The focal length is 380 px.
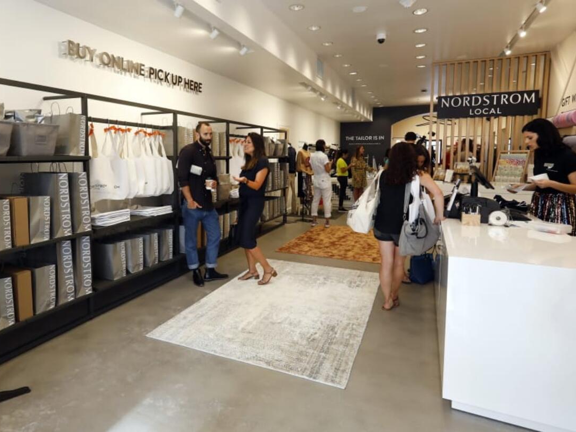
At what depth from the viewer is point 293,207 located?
885cm

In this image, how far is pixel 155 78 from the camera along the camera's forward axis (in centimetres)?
453

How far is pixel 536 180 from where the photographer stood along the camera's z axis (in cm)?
280

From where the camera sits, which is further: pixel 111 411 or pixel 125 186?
pixel 125 186

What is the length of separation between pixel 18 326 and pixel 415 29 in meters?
5.56

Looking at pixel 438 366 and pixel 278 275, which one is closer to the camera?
pixel 438 366

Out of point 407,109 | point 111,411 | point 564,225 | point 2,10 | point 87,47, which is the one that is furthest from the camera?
point 407,109

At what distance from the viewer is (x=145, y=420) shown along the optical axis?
1.95 metres

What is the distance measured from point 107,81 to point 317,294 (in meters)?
3.00

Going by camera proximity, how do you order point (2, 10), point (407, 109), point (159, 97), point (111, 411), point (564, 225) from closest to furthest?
point (111, 411), point (564, 225), point (2, 10), point (159, 97), point (407, 109)

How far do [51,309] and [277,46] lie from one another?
12.7 ft

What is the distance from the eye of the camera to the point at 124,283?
3630 millimetres

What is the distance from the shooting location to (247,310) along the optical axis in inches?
129

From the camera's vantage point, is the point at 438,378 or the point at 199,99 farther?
the point at 199,99

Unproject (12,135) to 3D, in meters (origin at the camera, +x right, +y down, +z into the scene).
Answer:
(-1.81, -0.53, 2.53)

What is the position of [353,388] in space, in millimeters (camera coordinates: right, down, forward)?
(381, 1012, 2186)

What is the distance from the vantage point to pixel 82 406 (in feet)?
6.74

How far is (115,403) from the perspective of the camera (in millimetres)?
2082

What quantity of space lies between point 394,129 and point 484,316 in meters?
13.5

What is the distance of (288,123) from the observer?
8.82m

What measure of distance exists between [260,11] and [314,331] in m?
3.60

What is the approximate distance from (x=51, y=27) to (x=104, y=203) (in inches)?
64.2

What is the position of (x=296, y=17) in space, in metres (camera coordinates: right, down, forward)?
(0.12, -2.52, 4.76)
